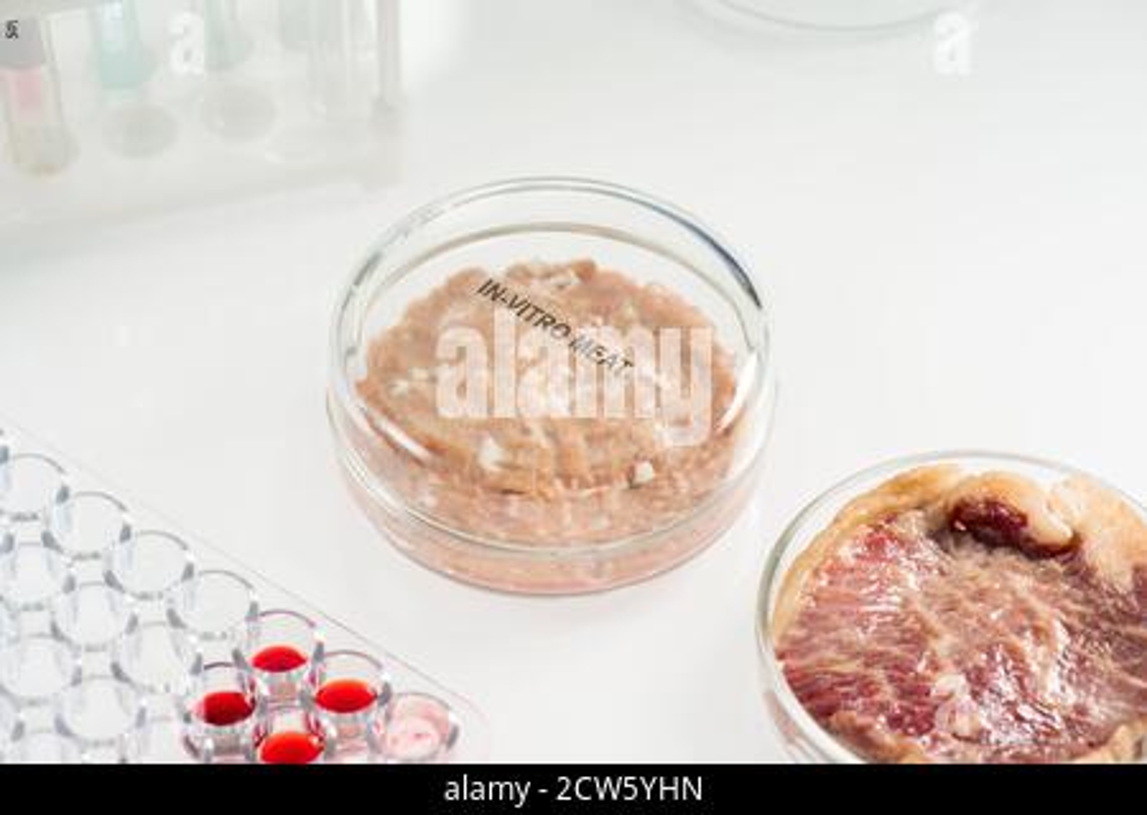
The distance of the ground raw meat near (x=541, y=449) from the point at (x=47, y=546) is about 0.066 meters.
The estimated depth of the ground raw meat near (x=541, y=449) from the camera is 0.467 meters.
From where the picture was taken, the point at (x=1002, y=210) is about 0.521 meters away.
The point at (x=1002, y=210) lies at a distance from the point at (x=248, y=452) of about 0.120 meters.
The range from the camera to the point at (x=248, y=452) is 0.482 meters.
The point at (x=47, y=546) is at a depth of 0.464 meters.
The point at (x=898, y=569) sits 0.462 meters from the camera.
